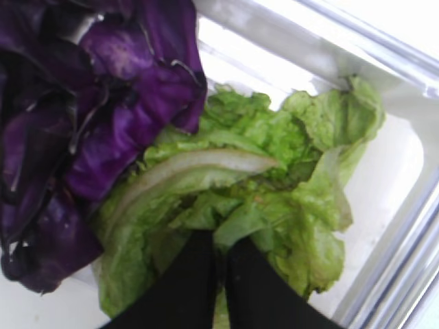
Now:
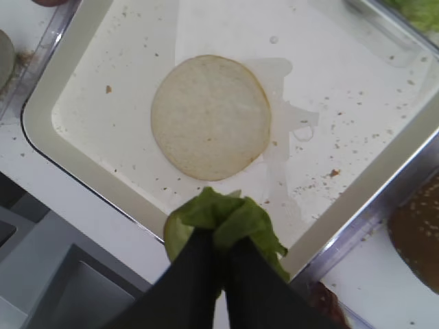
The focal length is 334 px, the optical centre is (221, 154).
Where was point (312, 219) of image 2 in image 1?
out of view
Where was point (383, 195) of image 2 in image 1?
out of view
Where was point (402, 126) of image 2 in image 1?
out of view
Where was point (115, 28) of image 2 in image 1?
out of view
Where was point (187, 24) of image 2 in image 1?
out of view
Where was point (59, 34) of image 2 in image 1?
out of view
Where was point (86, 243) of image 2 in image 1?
out of view
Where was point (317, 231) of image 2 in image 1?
out of view
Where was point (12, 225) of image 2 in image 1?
out of view
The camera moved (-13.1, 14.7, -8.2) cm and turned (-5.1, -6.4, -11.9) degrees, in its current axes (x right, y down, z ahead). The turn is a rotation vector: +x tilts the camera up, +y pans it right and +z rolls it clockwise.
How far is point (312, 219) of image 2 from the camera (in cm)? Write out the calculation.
Same point in image 1: out of view, so can't triangulate
Estimated depth: about 28.1 cm
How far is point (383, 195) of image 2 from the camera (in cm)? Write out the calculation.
Same point in image 1: out of view, so can't triangulate
Estimated depth: about 24.7 cm
